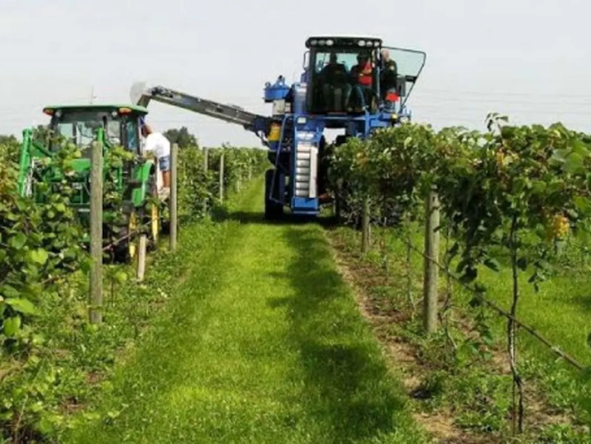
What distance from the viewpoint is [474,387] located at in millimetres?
5632

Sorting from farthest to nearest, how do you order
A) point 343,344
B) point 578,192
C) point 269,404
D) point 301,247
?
1. point 301,247
2. point 343,344
3. point 269,404
4. point 578,192

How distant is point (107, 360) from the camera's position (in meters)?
6.34

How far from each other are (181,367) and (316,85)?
9913 mm

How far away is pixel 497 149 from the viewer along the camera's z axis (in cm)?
443

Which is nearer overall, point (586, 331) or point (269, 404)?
point (269, 404)

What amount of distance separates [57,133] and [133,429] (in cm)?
712

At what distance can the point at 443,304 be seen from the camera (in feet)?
27.7

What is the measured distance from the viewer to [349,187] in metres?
13.5

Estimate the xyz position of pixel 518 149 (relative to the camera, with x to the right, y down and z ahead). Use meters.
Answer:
(1.11, -0.36, 4.35)

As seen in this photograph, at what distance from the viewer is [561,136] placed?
4.15m

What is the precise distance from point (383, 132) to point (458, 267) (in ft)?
15.0

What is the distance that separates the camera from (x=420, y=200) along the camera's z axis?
28.9 feet

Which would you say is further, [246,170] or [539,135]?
[246,170]

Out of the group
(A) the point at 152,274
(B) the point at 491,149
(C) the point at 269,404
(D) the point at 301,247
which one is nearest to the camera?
(B) the point at 491,149

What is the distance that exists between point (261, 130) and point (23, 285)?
43.1 ft

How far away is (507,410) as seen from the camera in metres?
5.26

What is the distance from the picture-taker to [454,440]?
16.3 feet

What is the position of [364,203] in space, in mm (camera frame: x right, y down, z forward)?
(929, -255, 11696)

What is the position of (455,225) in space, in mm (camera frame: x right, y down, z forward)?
(963, 20, 5227)

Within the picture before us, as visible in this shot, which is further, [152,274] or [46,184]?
[152,274]

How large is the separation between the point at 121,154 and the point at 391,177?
8.43ft

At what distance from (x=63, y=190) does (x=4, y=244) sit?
260 centimetres
